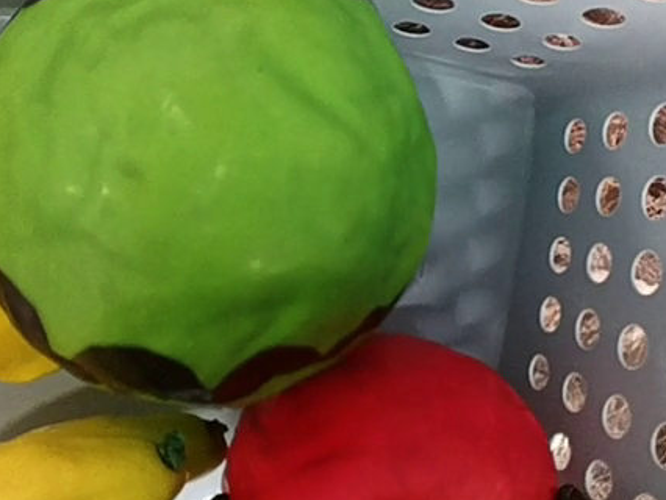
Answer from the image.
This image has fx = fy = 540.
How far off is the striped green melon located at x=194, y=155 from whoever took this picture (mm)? 55
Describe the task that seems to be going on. Fruit-like objects seem to be being picked from or placed into a plastic basket.
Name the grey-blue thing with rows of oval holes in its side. a plastic basket
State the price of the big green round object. can't tell from the photo
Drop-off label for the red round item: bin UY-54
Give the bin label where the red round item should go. UY-54
